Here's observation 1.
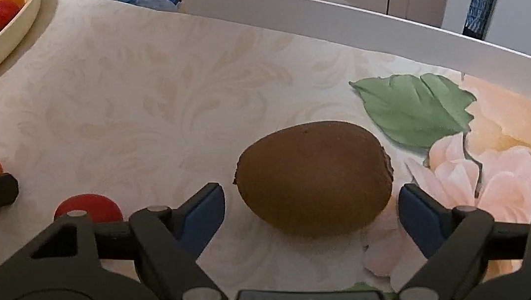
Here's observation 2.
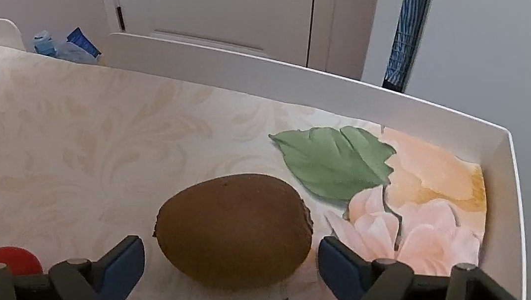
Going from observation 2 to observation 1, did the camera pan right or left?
left

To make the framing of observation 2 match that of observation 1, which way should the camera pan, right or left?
left

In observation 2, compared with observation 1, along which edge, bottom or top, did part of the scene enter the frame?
top

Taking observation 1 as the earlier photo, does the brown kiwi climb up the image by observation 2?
no

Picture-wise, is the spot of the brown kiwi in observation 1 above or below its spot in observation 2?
above

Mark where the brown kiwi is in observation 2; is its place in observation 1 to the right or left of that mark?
right

